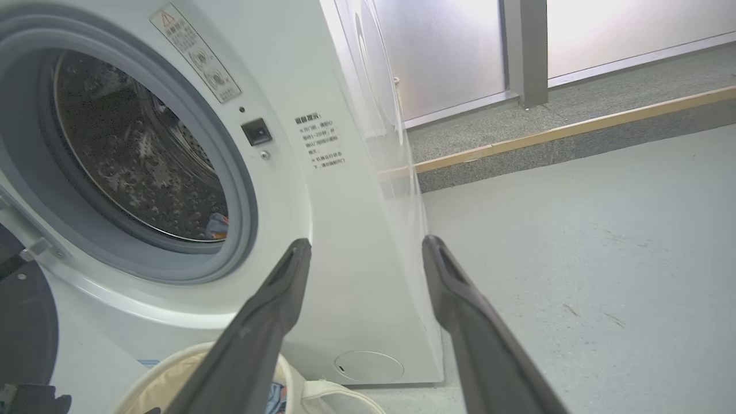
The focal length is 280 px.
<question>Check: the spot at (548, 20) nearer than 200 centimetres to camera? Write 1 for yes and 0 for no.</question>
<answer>1</answer>
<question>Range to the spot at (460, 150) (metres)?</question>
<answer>Around 0.919 metres</answer>
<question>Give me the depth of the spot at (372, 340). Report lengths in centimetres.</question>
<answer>Around 39.4 centimetres</answer>
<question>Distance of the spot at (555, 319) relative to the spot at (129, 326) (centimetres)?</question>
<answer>Around 74.9 centimetres</answer>
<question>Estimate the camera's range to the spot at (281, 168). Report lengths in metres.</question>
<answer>Around 0.277 metres</answer>
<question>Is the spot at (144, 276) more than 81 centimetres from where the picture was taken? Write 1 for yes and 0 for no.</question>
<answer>0</answer>
